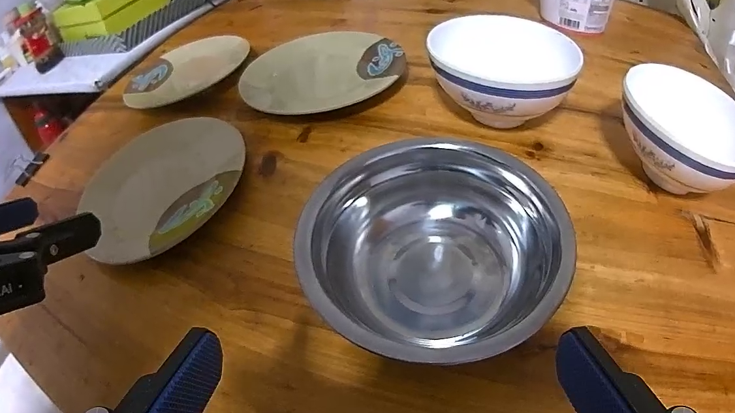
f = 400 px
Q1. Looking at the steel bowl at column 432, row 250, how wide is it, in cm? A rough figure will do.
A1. About 13 cm.

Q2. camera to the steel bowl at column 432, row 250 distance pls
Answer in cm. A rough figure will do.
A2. It's about 21 cm away.

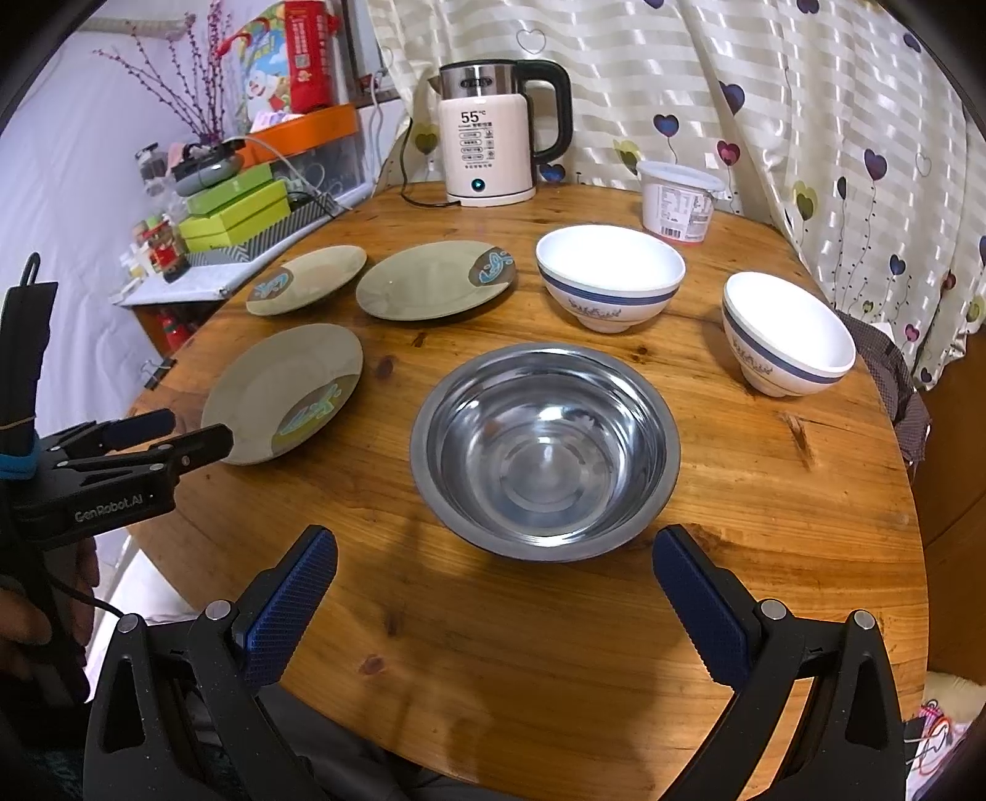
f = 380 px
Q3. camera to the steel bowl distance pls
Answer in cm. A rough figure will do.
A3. It's about 21 cm away.

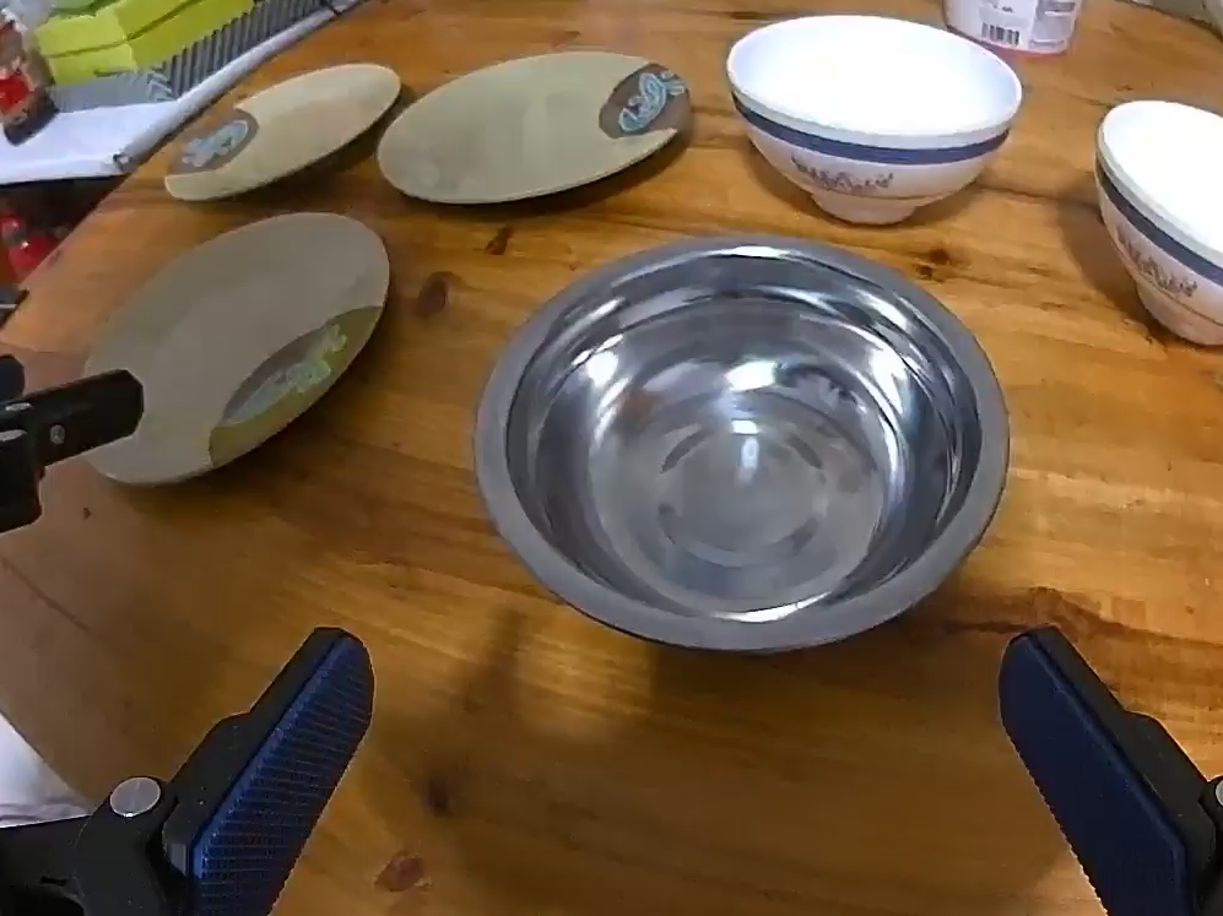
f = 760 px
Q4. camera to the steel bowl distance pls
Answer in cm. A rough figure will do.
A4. It's about 21 cm away.

